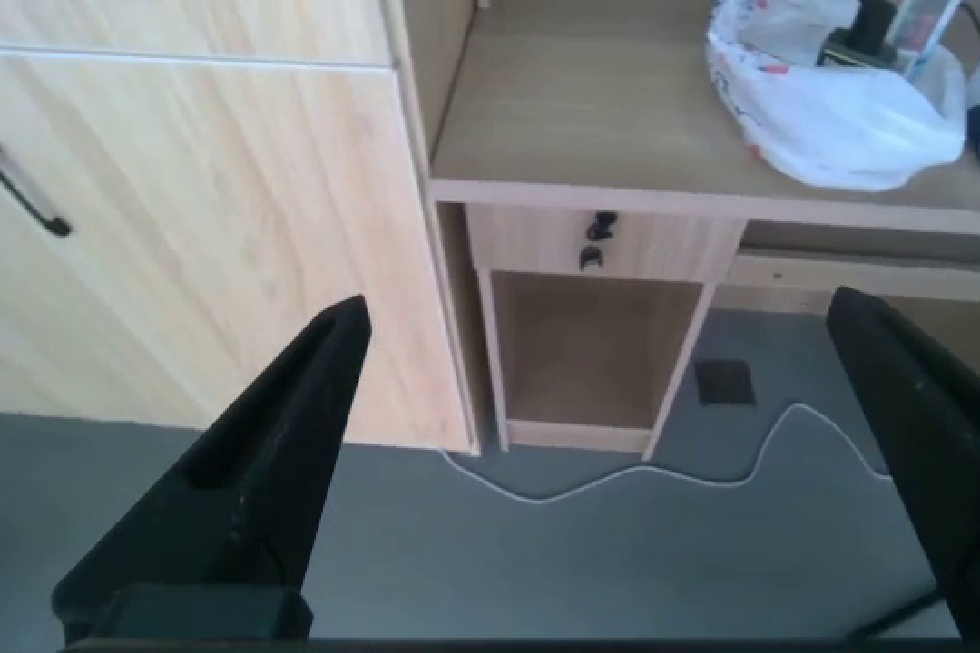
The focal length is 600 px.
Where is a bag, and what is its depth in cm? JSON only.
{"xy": [850, 127], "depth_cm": 54.3}
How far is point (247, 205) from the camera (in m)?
0.626
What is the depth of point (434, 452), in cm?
114.9
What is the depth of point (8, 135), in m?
0.576
